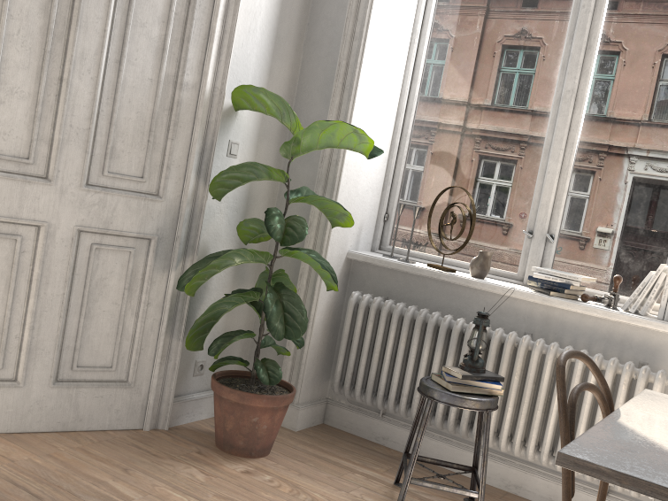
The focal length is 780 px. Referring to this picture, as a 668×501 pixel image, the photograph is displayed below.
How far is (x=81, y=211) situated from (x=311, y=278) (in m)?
1.23

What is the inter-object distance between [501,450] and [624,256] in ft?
3.52

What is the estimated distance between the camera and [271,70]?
386 cm

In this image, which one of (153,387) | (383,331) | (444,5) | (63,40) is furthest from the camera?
(444,5)

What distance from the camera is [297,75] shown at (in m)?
4.06

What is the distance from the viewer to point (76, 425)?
3388 mm

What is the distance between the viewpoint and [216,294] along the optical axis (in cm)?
383

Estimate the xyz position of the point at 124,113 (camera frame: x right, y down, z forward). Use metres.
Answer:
(-0.89, -0.58, 3.30)

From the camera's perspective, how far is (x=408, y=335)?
12.7 feet

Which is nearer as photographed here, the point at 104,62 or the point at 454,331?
the point at 104,62

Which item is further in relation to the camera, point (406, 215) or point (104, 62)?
point (406, 215)

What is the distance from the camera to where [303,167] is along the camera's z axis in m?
4.03

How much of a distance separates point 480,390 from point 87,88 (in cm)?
204

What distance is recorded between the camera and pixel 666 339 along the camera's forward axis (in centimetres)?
341

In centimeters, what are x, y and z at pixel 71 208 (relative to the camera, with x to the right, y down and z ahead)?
(-109, -17, 322)

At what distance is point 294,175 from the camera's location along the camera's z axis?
4.06 meters

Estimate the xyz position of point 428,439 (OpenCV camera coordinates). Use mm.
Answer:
(468, 937, 3917)

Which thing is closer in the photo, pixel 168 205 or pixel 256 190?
pixel 168 205

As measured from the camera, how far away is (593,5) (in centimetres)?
379

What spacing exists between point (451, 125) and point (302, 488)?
2.03 meters

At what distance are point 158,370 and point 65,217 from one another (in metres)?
0.83

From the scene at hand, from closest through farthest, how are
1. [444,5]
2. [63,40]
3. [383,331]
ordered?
[63,40] < [383,331] < [444,5]

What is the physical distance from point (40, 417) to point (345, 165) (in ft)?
6.05
